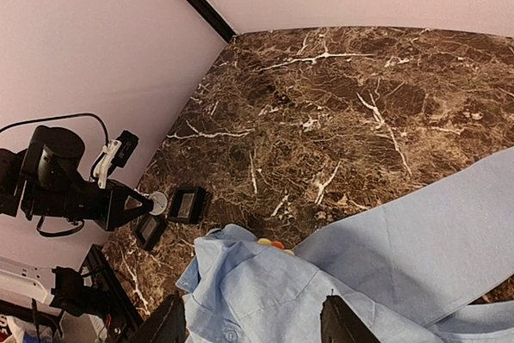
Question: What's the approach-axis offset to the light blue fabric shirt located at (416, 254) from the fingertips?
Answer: 15.3 cm

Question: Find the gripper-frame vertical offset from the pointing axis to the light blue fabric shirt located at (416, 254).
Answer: 13.4 cm down

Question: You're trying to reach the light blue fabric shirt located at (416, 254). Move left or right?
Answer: Right

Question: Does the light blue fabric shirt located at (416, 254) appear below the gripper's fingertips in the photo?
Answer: No

